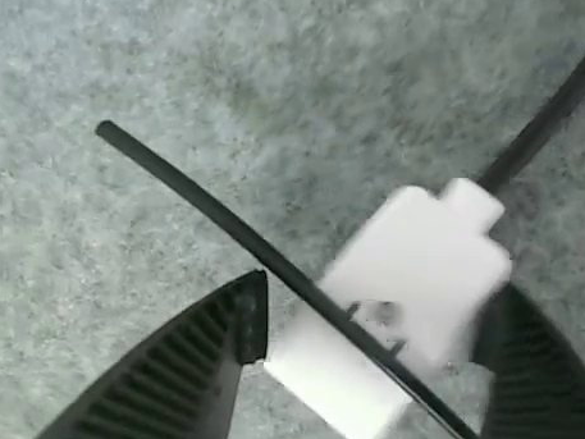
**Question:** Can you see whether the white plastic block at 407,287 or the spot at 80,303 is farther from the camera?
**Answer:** Probably the spot at 80,303.

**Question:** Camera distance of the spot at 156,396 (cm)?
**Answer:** Maybe 9.4cm.

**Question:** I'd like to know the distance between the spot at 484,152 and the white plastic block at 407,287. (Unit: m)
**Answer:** Straight line: 0.045m.

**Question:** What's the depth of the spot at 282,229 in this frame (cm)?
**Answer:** 15.3cm, roughly.

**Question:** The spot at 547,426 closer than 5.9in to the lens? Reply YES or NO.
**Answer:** YES

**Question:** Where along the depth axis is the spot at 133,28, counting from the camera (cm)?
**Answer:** It's about 16.2cm away.

